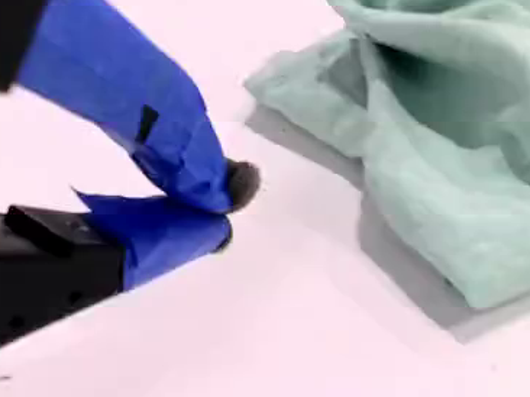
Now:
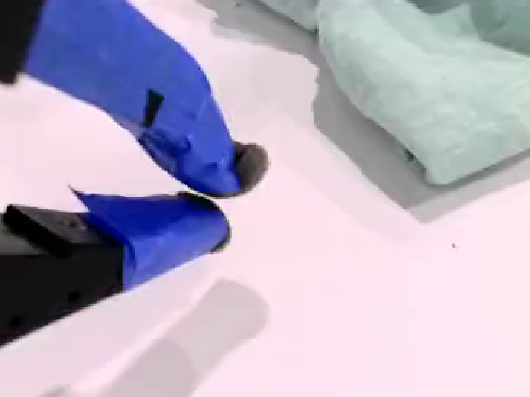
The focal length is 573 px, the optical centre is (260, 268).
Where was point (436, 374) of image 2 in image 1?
out of view
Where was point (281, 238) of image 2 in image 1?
[330, 354]
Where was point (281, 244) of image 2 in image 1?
[330, 360]
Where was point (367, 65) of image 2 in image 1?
[407, 203]
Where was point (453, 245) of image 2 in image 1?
[493, 368]
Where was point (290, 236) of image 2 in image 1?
[338, 353]
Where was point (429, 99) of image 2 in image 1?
[466, 236]
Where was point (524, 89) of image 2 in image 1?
out of view
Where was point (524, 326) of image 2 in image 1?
out of view
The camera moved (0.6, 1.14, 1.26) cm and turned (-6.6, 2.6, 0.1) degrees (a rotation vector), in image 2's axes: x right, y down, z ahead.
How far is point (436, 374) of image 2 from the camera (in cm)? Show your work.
Match in image 1: out of view, so can't triangulate
Depth by eye ≈ 9.7 cm
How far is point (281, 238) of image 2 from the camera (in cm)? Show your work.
Match in image 1: (330, 354)
Lens distortion: small
With the camera's turn undone = (330, 354) rotated by (6.6, -2.6, -0.1) degrees = (303, 287)
Parallax in y = 287 - 238 = 49 px
Pixels from centre = 287 - 268 = 19 px
Depth = (focal length · move down - pixels from centre · move ahead) / parallax = (573 · 1.14 - 19 · 1.26) / 49 = (653.22 - 23.94) / 49 = 629.28 / 49 = 12.8 cm
